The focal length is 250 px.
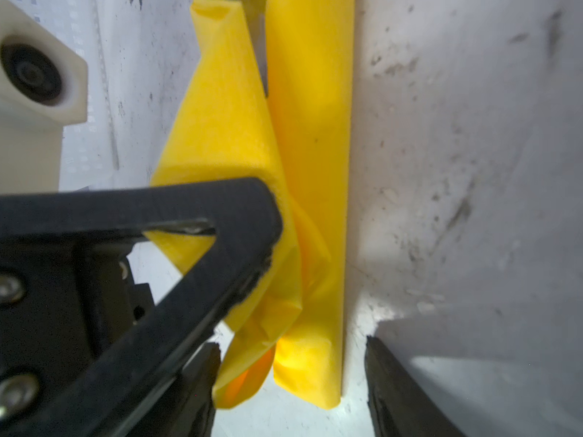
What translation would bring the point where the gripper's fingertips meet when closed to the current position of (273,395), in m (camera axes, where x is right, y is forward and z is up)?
(-0.010, 0.062, -0.056)

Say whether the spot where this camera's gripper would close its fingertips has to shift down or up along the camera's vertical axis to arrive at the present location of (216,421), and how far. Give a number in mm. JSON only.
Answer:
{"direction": "down", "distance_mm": 135}

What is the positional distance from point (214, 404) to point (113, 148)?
333mm

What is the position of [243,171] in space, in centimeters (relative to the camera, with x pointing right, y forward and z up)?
(-1.2, 6.3, 1.1)

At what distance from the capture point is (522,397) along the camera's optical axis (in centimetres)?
6.7

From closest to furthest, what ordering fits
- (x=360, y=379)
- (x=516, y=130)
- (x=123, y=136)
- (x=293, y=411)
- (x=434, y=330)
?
(x=516, y=130) < (x=434, y=330) < (x=360, y=379) < (x=293, y=411) < (x=123, y=136)

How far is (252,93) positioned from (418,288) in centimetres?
7.5

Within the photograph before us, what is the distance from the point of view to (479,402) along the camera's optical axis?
7.5 cm

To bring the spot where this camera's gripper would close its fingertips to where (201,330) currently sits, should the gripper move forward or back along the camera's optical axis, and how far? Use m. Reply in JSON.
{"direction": "back", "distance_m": 0.039}

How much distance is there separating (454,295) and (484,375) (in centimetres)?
2.3

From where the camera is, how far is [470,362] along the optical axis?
74 millimetres

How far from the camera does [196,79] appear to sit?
0.065m

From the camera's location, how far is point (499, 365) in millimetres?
70

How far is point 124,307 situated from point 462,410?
0.112m

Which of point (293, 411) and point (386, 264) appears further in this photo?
point (293, 411)

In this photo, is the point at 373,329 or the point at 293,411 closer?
the point at 373,329

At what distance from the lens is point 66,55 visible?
100mm

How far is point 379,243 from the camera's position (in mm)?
87

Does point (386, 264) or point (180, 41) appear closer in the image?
point (386, 264)

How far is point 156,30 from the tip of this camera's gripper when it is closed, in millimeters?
211

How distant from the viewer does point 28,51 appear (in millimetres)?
88

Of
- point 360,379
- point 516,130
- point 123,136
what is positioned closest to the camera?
point 516,130

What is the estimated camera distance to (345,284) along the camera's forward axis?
101 mm

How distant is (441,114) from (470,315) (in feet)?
0.177

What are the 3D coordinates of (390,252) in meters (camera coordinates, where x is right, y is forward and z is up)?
(0.034, 0.085, -0.011)

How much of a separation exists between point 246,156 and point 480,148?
0.060 metres

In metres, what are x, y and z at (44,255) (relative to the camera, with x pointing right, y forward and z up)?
(-0.064, 0.063, -0.009)
